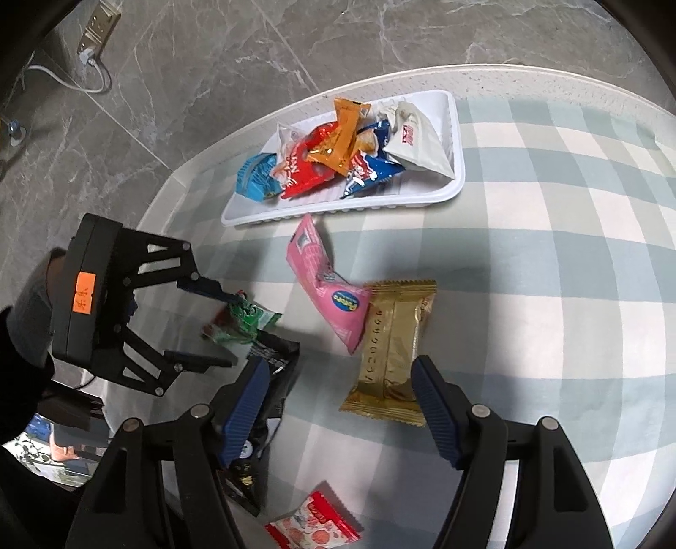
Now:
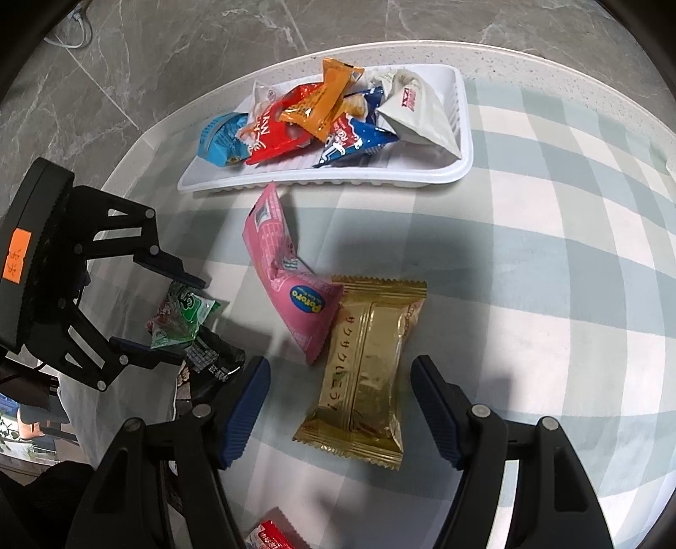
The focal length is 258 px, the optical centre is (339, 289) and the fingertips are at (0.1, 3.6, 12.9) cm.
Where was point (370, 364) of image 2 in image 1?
[396, 344]
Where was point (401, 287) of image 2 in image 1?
[416, 286]
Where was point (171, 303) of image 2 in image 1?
[233, 313]
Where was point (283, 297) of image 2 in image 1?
[326, 301]
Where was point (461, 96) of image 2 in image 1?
[453, 119]
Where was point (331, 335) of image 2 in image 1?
[365, 326]
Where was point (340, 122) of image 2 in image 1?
[357, 159]
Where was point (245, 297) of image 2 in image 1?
[293, 307]
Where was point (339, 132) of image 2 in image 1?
[356, 168]
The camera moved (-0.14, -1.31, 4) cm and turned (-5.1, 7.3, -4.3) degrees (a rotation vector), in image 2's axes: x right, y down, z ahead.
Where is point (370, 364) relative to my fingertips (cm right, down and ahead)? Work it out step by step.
Same point in image 1: (396, 344)
Lens distortion: small
Corrected for the turn = (396, 344) rotated by (5.1, -7.3, 4.3) degrees = (358, 322)
Disparity in y = 322 − 364 = -42 px
Pixels from centre = 322 − 289 = 33 px
Depth = (focal length × move down − pixels from centre × move ahead) / disparity = (258 × (-1.31) − 33 × 4) / (-42) = (-337.98 − 132) / (-42) = -469.98 / (-42) = 11.2 cm
Right of the camera ≈ 1.4 cm
Down from the camera ≈ 3.4 cm
From the fingertips = (right, down, depth) − fingertips = (1.4, 3.4, 11.2) − (0.1, 3.6, 12.9) = (1.3, -0.2, -1.7) cm
Between the fingers? yes
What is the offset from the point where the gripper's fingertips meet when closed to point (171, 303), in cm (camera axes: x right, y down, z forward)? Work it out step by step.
Same point in image 1: (233, 313)
Lens distortion: too large to triangulate
Estimated depth ≈ 17.7 cm
Right of the camera ≈ -13.6 cm
Down from the camera ≈ 1.1 cm
From the fingertips = (right, down, depth) − fingertips = (-13.6, 1.1, 17.7) − (0.1, 3.6, 12.9) = (-13.7, -2.5, 4.8) cm
Between the fingers? no
